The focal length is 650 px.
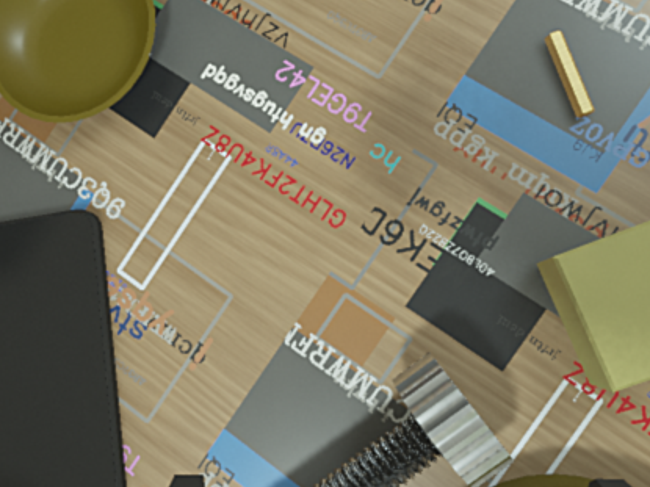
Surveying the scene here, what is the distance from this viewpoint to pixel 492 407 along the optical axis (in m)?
0.267

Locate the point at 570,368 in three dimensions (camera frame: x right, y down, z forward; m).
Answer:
(0.096, 0.050, 0.266)

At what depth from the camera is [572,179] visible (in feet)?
0.898

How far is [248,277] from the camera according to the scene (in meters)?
0.285

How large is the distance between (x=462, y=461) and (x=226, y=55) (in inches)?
7.80

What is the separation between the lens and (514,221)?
274 millimetres

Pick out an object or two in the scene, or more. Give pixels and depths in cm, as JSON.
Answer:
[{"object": "bolt", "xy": [364, 483], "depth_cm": 23.8}, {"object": "phone", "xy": [44, 376], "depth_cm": 28.3}, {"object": "block", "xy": [647, 301], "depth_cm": 23.6}, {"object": "bowl", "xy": [69, 32], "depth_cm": 30.4}]

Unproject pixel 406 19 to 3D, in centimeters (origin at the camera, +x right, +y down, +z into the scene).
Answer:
(3.5, -9.7, 28.9)

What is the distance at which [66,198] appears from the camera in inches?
11.80

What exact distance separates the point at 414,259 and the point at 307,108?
81mm

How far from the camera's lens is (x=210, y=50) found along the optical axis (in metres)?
0.299

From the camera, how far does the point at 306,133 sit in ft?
0.948

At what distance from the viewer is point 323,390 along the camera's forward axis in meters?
0.276
